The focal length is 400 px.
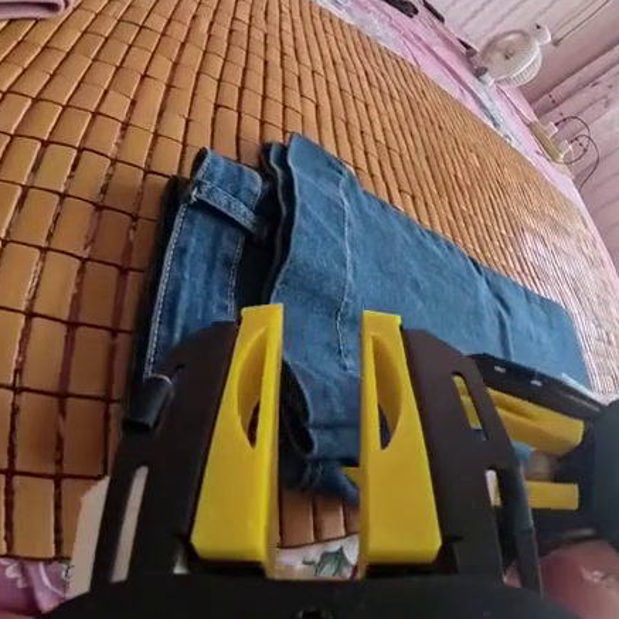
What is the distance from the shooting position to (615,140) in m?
1.972

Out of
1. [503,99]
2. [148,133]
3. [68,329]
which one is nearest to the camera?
[68,329]

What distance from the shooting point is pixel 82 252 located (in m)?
0.249

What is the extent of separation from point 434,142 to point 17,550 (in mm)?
834

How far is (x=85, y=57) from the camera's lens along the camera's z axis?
1.048 feet

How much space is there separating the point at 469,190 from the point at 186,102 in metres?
0.571

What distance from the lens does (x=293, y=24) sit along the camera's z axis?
0.611m

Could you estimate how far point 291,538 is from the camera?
0.803ft

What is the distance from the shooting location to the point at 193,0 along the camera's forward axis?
469 millimetres

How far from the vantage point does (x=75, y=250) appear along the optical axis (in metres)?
0.247

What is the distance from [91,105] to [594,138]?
2799mm

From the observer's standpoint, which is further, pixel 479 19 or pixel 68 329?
pixel 479 19

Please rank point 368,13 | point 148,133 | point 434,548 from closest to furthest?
point 434,548
point 148,133
point 368,13

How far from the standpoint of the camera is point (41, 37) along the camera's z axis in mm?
297

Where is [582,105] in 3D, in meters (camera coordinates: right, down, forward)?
(1.770, -1.337, 2.026)

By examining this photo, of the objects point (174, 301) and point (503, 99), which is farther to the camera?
point (503, 99)

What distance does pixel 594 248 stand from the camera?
1.318 meters

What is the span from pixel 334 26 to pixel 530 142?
111.6 cm

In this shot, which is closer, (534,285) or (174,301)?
(174,301)

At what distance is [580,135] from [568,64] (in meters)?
0.540

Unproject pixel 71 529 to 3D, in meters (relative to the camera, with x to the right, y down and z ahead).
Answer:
(-0.135, 0.123, 0.183)

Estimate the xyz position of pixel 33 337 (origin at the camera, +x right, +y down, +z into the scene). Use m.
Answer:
(-0.169, 0.017, 0.211)

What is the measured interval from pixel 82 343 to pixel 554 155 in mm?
2003
